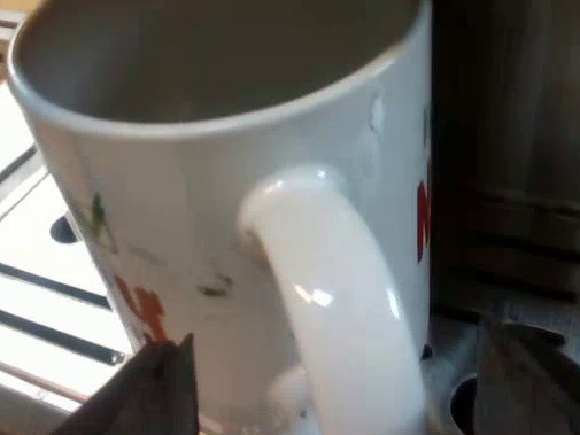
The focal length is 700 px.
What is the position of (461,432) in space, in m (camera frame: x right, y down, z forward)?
(0.042, 0.053, 0.172)

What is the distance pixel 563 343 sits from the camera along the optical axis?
0.616 ft

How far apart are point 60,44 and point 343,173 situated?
0.073m

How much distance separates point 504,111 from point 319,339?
0.141 m

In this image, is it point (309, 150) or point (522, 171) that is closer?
point (309, 150)

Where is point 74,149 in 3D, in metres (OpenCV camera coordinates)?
(-0.035, -0.011, 0.118)

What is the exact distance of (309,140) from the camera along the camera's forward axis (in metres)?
0.113

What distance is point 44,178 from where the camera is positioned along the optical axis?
10.97 inches

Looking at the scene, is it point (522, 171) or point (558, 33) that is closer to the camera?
point (558, 33)

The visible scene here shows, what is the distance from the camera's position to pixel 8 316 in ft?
0.735

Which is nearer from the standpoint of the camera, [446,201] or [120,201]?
[120,201]

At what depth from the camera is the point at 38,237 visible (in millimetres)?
251

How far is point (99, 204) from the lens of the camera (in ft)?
0.407

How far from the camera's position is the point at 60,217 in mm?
257

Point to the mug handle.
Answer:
[334, 315]

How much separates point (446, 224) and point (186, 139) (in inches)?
5.43

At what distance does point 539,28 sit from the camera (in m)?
0.187

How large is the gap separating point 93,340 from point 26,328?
0.075 ft
